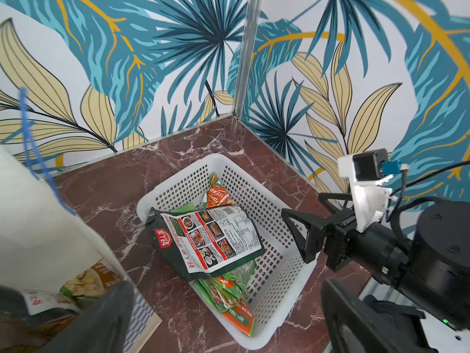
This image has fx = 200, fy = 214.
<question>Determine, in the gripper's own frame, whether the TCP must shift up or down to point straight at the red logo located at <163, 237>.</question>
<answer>Down</answer>
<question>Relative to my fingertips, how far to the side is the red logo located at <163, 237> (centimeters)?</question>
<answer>Left 12.0 cm</answer>
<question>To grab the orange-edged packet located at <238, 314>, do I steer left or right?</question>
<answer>Right</answer>
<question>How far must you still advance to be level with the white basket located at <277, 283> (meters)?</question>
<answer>Roughly 0.224 m</answer>
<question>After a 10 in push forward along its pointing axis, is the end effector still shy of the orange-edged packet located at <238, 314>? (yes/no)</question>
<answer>No</answer>
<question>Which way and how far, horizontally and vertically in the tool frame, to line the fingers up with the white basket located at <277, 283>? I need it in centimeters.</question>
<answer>Right 11.1 cm, down 30.6 cm</answer>
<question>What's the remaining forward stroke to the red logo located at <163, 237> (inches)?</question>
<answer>Roughly 8.8 in</answer>
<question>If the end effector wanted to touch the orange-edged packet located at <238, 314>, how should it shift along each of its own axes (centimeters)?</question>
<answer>Right 1.9 cm, down 26.4 cm, forward 14.0 cm</answer>
